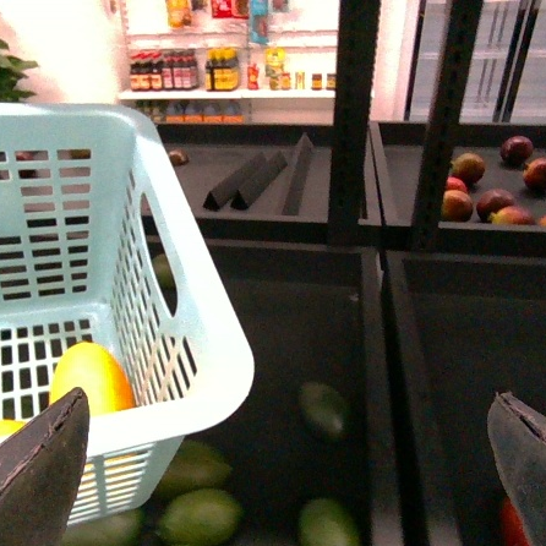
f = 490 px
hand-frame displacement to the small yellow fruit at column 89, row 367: 12.3 centimeters left, 14.8 centimeters down, 20.2 centimeters forward
